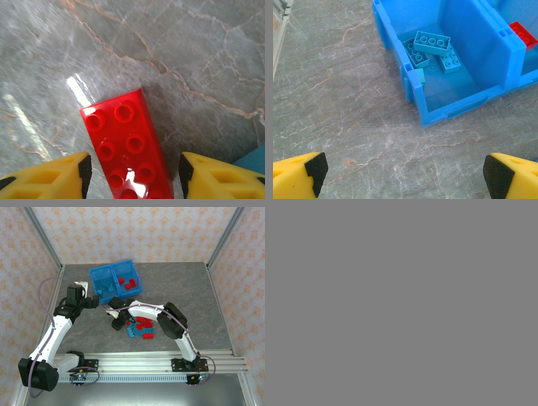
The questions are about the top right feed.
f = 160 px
[request] Depth reading at the red lego located at (524, 35)? Give it in cm. Roughly is fine. Reply in plain English.
[reply] The depth is 33 cm.
[request] Estimate depth: the spot at pixel (476, 6). Give it in cm. Roughly is fine. Reply in plain English.
[reply] The depth is 25 cm.
[request] Which is the more distant of the spot at pixel (371, 29) and the spot at pixel (413, 50)? Reply in plain English.
[reply] The spot at pixel (371, 29) is further away.
[request] Which is nearest the camera out of the spot at pixel (387, 169) and the spot at pixel (281, 165)? Reply in plain English.
[reply] The spot at pixel (281, 165).
[request] The spot at pixel (492, 55) vs the spot at pixel (302, 6), which is nearer the lens? Reply in plain English.
[reply] Looks like the spot at pixel (492, 55).
